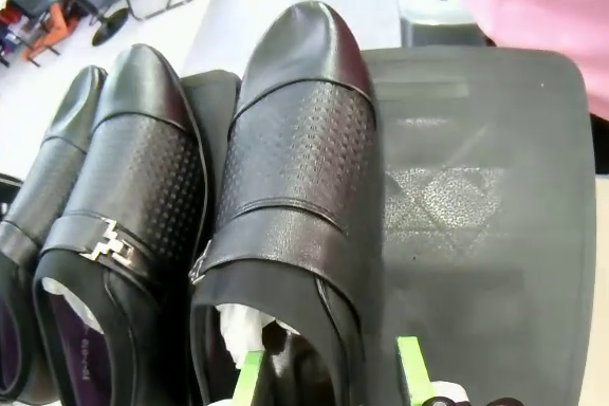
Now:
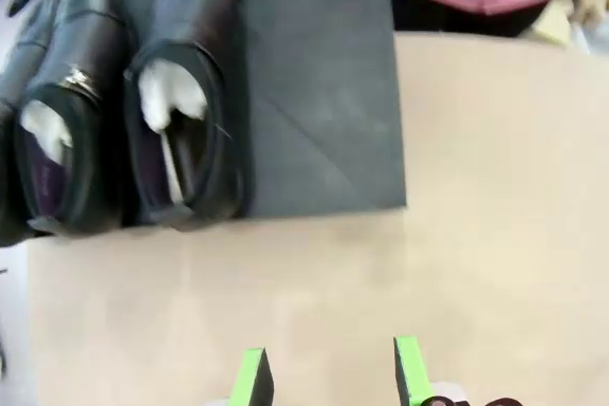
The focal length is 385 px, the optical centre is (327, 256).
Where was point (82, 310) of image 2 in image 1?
out of view
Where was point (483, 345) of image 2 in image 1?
out of view
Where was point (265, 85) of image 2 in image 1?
[407, 279]
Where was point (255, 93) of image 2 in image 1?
[389, 289]
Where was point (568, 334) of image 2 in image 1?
out of view
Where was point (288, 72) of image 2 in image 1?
[442, 264]
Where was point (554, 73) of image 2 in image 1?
out of view
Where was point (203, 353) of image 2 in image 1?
out of view
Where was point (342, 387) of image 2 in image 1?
out of view
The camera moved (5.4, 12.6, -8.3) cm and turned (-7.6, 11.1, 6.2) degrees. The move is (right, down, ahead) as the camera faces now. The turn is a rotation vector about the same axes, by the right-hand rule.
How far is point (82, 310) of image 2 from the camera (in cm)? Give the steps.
Same point in image 1: out of view, so can't triangulate
Depth ≈ 39.6 cm
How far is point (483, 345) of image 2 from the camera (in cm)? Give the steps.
Same point in image 1: out of view, so can't triangulate
Depth ≈ 35.4 cm
